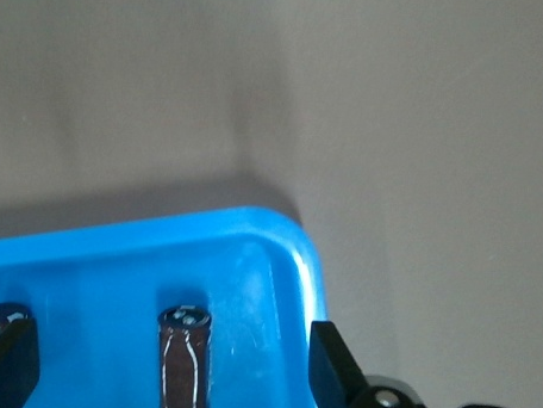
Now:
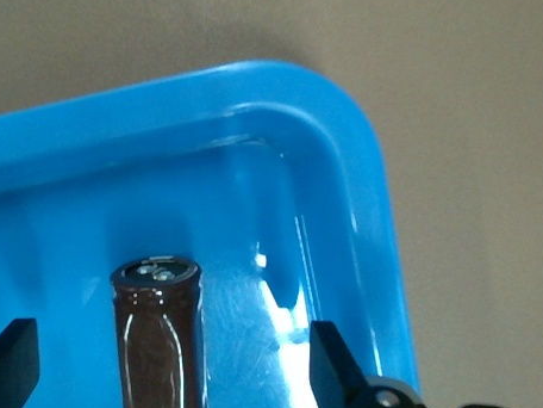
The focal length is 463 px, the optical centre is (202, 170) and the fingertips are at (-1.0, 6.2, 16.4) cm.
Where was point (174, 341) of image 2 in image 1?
[193, 361]
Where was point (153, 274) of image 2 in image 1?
[183, 319]
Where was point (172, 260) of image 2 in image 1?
[194, 309]
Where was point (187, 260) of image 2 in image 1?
[204, 310]
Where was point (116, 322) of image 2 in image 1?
[159, 345]
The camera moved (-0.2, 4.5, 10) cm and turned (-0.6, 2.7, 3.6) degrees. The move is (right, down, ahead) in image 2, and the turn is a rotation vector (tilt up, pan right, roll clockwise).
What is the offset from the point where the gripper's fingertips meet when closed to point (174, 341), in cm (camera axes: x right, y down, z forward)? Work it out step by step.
Same point in image 1: (193, 361)
Lens distortion: small
With the camera's turn undone = (193, 361) rotated by (0.6, -2.7, -3.6) degrees = (183, 356)
Disparity in y = 356 - 341 = 15 px
Pixels from centre = 356 - 170 = 186 px
Depth = (focal length × move down - pixels from centre × move ahead) / disparity = (463 × 4.5 - 186 × 10) / 15 = (2083.5 - 1860) / 15 = 223.5 / 15 = 14.9 cm
Right of the camera = (x - centre x) × depth / focal length = (174 - 202) × 14.9 / 463 = -0.9 cm
Down from the camera = (y - centre y) × depth / focal length = (341 - 170) × 14.9 / 463 = 5.5 cm
Offset = (right, down, depth) - fingertips = (-0.9, 5.5, 14.9) - (-1.0, 6.2, 16.4) = (0.1, -0.7, -1.5) cm
Would closing now pinch that exact spot? yes
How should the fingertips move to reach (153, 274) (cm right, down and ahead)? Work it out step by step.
Same point in image 1: (183, 319)
Lens distortion: small
With the camera's turn undone = (183, 319) rotated by (0.6, -2.7, -3.6) degrees = (170, 316)
Disparity in y = 316 - 274 = 42 px
Pixels from centre = 316 - 170 = 146 px
Depth = (focal length × move down - pixels from centre × move ahead) / disparity = (463 × 4.5 - 146 × 10) / 42 = (2083.5 - 1460) / 42 = 623.5 / 42 = 14.8 cm
Right of the camera = (x - centre x) × depth / focal length = (153 - 202) × 14.8 / 463 = -1.6 cm
Down from the camera = (y - centre y) × depth / focal length = (274 - 170) × 14.8 / 463 = 3.3 cm
Offset = (right, down, depth) - fingertips = (-1.6, 3.3, 14.8) - (-1.0, 6.2, 16.4) = (-0.6, -2.9, -1.6) cm
Would closing now pinch that exact spot? no
